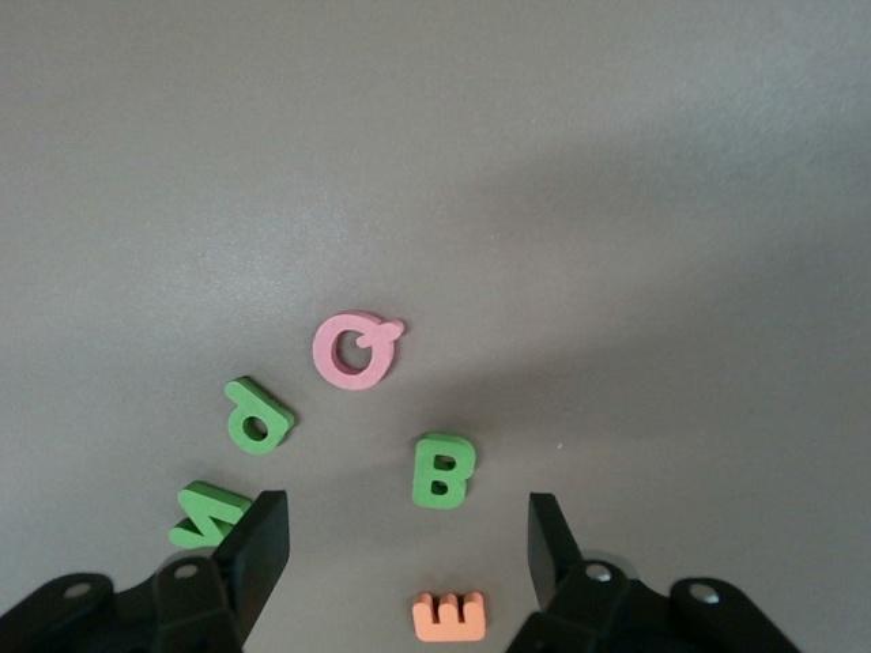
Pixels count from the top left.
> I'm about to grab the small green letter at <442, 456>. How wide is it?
around 2.4 centimetres
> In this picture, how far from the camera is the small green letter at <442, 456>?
around 22.8 centimetres
